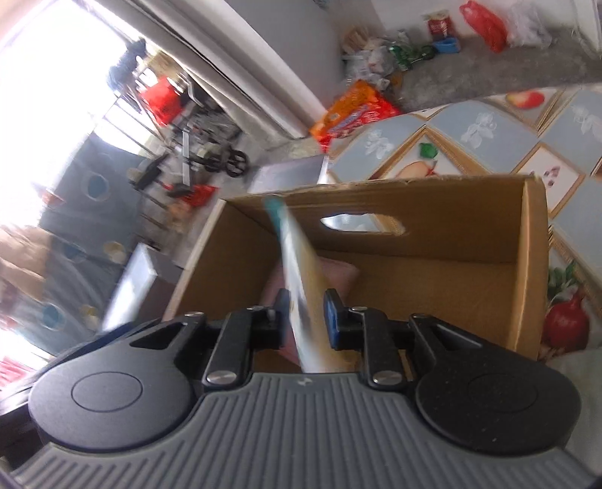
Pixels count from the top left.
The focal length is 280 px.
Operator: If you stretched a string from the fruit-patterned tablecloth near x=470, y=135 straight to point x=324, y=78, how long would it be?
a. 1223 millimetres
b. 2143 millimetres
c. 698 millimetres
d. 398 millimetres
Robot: a
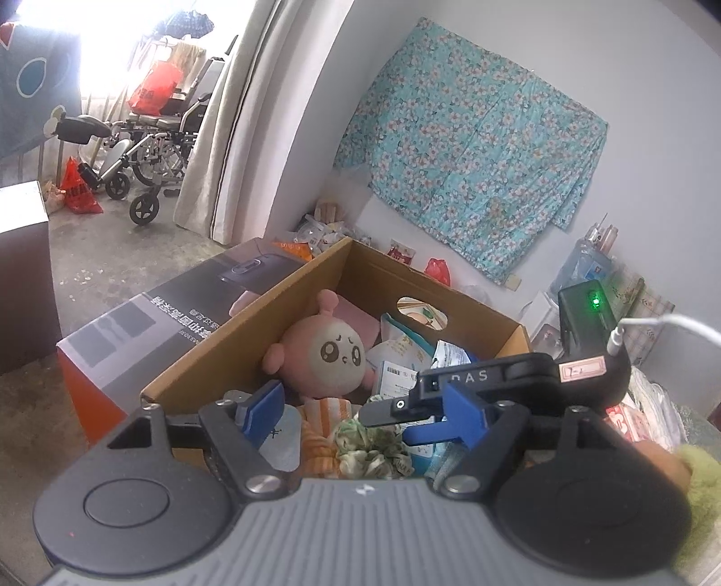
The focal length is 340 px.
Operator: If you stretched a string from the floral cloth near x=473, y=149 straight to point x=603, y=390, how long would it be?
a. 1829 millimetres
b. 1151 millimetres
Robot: a
